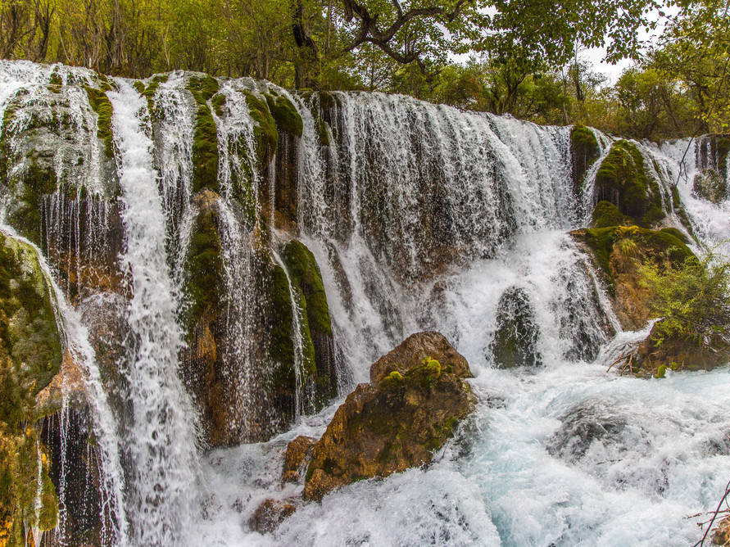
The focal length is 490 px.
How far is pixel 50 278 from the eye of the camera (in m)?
5.73

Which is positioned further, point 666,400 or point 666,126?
point 666,126

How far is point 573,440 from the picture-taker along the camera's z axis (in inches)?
210

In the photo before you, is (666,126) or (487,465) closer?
(487,465)

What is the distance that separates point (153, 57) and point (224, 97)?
986 cm

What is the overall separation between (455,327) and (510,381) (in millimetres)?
2183

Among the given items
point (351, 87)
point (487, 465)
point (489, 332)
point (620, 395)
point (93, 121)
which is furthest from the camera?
point (351, 87)

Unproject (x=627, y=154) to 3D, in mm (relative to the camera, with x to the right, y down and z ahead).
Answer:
(6806, -3084, 12567)

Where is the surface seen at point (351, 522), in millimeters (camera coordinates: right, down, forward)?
(-139, 2520, 4976)

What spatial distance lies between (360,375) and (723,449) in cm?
516

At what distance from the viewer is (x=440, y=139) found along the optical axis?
11.7m

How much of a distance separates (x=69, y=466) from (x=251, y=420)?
2.34 metres

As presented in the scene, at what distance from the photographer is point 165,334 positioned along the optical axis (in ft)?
21.3

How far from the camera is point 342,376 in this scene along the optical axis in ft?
26.7

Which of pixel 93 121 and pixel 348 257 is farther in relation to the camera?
pixel 348 257

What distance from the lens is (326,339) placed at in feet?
26.2

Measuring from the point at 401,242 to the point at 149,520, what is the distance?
7.28 meters

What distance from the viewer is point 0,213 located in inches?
248

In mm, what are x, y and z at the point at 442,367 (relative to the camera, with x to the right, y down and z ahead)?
(1081, 1298, 6775)

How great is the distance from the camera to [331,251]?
9709 mm

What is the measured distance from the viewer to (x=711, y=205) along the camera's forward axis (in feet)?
44.6

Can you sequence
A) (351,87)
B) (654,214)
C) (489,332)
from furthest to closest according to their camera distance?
(351,87) → (654,214) → (489,332)

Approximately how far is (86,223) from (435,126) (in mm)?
8101
